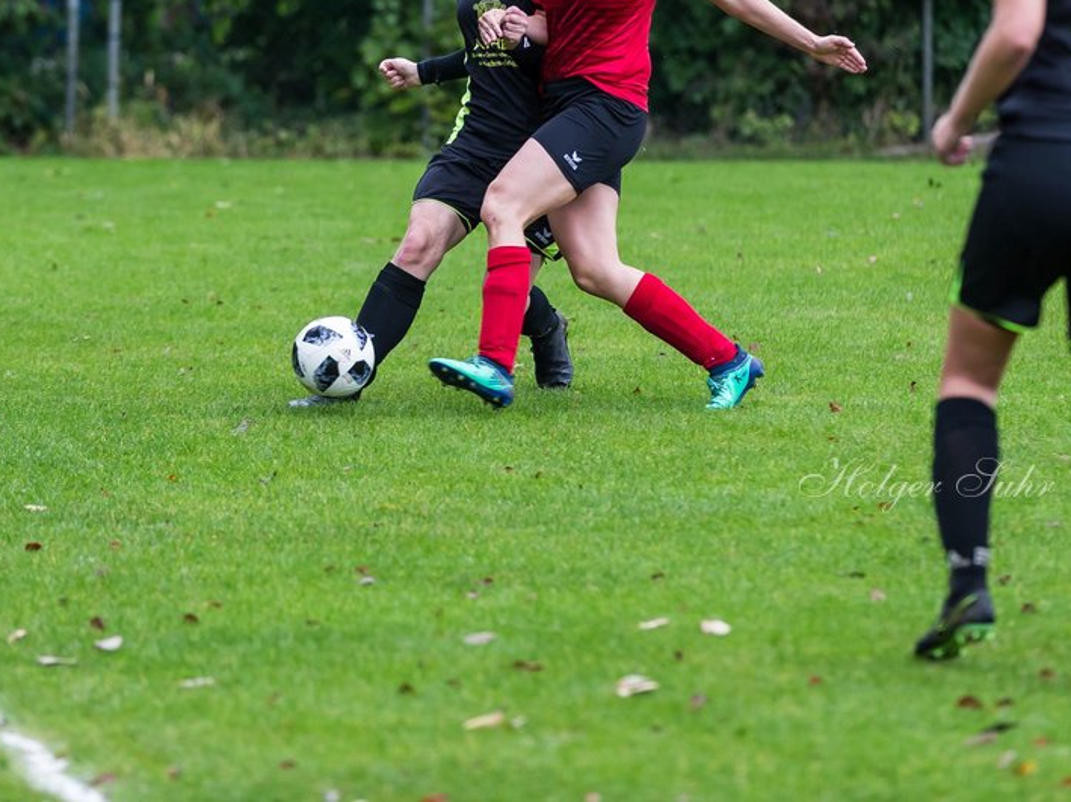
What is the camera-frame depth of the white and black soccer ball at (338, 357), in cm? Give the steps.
Edges: (336, 315), (336, 400)
Actual size across the line of sight ≈ 27.6 cm
Apparent size = 400 - 315 = 85 px
Focal length ≈ 4670 px
Distance = focal length × actual size / apparent size = 4670 × 27.6 / 85 = 1516.4 cm
